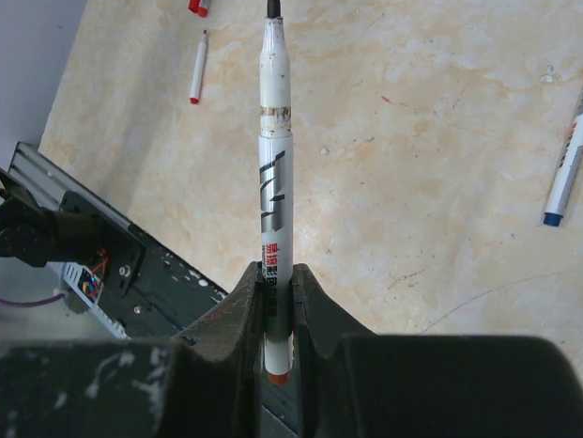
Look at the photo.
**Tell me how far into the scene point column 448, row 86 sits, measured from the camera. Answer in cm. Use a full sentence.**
By my estimate, point column 448, row 86 is 28.2 cm from the camera.

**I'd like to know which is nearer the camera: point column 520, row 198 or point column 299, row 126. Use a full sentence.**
Of point column 520, row 198 and point column 299, row 126, the lower depth value goes to point column 520, row 198.

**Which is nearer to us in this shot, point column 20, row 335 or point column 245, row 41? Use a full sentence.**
Weighing point column 20, row 335 against point column 245, row 41 for camera distance, the nearer is point column 245, row 41.

